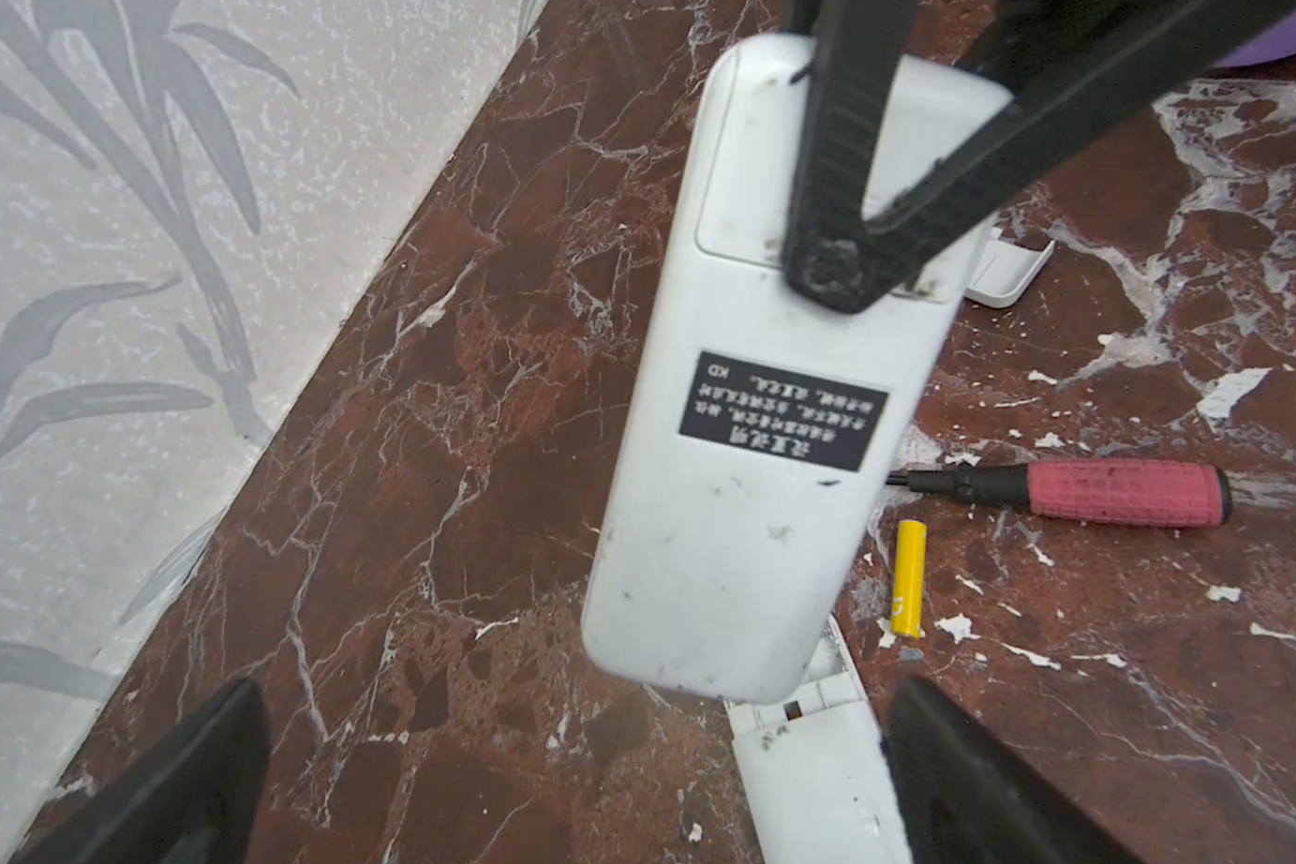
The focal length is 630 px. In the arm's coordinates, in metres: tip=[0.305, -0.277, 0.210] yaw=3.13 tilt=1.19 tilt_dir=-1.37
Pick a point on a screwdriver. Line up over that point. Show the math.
Screwdriver: pixel (1112, 491)
Going straight down, the gripper lands at: (813, 819)
Offset right in the picture ~ 0.127 m
Offset up in the picture ~ 0.084 m
Picture right, in the arm's axes = (cos(yaw), sin(yaw)) = (cos(3.13), sin(3.13)) = (-1.000, 0.012)
Picture up, in the arm's axes = (-sin(yaw), cos(yaw)) = (-0.012, -1.000)
Move = offset right * picture right + offset up * picture up = 0.127 * (-1.000, 0.012) + 0.084 * (-0.012, -1.000) = (-0.128, -0.082) m
New position = tip + move = (0.305, -0.277) + (-0.128, -0.082) = (0.177, -0.359) m
Length of the move = sqrt((-0.128)**2 + (-0.082)**2) = 0.152 m
Already lined up (within 0.02 m)? 0.152 >= 0.02, so no
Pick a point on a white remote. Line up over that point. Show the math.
White remote: pixel (752, 477)
Going straight down, the gripper lands at: (813, 819)
Offset right in the picture ~ 0.029 m, ignoring height (the point only appears left of the landing spot because of the viewpoint)
Offset up in the picture ~ 0.041 m
Picture right, in the arm's axes = (cos(yaw), sin(yaw)) = (cos(3.13), sin(3.13)) = (-1.000, 0.012)
Picture up, in the arm's axes = (-sin(yaw), cos(yaw)) = (-0.012, -1.000)
Move = offset right * picture right + offset up * picture up = 0.029 * (-1.000, 0.012) + 0.041 * (-0.012, -1.000) = (-0.029, -0.041) m
New position = tip + move = (0.305, -0.277) + (-0.029, -0.041) = (0.276, -0.318) m
Length of the move = sqrt((-0.029)**2 + (-0.041)**2) = 0.050 m
Already lined up (within 0.02 m)? 0.050 >= 0.02, so no
